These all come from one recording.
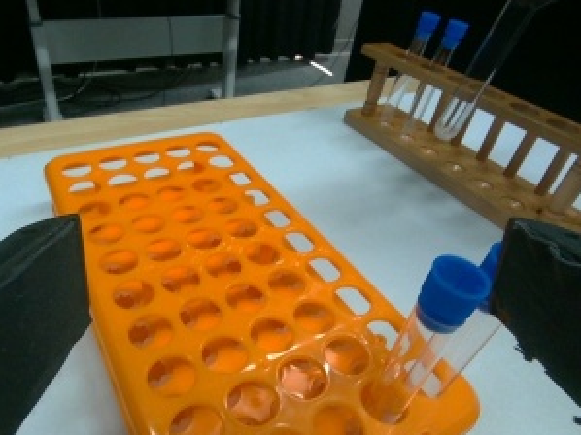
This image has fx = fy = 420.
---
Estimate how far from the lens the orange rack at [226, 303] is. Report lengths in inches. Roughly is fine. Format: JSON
{"estimate_in": 7}
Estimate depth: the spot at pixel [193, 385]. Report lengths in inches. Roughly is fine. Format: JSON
{"estimate_in": 6}
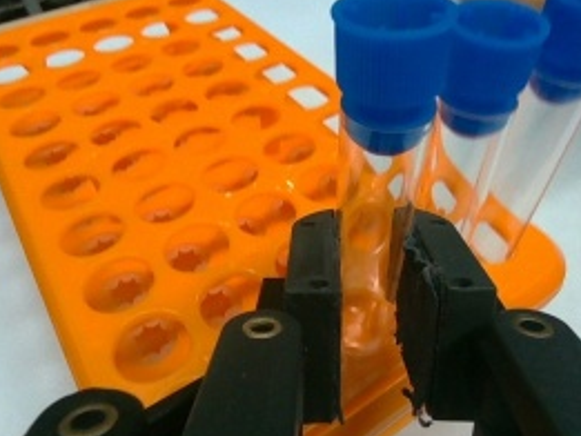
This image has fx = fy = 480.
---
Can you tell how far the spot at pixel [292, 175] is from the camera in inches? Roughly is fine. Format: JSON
{"estimate_in": 6}
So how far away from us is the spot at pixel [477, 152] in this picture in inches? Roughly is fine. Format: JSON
{"estimate_in": 4}
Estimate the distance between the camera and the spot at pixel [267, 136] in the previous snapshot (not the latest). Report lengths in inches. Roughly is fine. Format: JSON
{"estimate_in": 17}
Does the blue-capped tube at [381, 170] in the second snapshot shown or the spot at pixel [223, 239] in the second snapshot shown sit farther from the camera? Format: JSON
{"estimate": "spot at pixel [223, 239] in the second snapshot shown"}
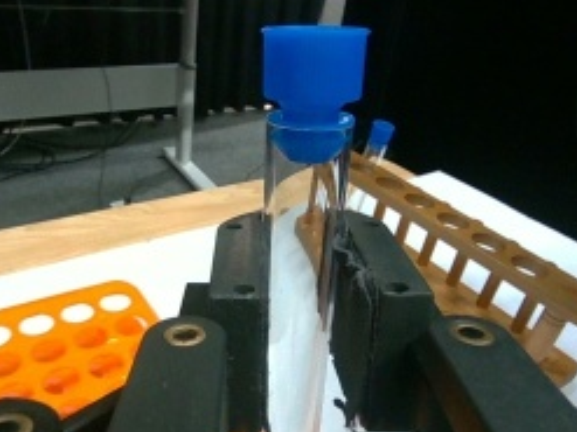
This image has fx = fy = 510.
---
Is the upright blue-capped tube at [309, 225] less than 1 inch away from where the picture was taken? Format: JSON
{"estimate": false}
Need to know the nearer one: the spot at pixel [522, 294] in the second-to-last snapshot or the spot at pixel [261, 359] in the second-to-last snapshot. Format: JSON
{"estimate": "spot at pixel [261, 359] in the second-to-last snapshot"}
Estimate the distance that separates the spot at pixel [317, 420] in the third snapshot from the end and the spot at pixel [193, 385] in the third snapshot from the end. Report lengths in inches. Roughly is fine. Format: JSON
{"estimate_in": 2}
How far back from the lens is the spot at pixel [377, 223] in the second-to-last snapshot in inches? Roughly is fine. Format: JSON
{"estimate_in": 3}
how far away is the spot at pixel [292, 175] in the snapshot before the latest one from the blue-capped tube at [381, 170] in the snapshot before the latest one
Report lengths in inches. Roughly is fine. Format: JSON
{"estimate_in": 4}
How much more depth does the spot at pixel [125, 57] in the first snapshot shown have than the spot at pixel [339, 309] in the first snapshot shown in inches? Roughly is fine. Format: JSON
{"estimate_in": 56}
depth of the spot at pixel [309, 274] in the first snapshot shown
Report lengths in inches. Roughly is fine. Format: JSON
{"estimate_in": 8}
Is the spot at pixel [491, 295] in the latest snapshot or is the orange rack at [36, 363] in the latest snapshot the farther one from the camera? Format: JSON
{"estimate": "spot at pixel [491, 295] in the latest snapshot"}
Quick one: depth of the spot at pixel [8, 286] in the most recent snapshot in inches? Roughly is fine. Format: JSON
{"estimate_in": 14}
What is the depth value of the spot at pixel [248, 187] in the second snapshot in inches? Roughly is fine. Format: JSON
{"estimate_in": 6}
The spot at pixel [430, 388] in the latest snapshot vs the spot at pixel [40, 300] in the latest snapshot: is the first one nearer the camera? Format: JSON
{"estimate": true}
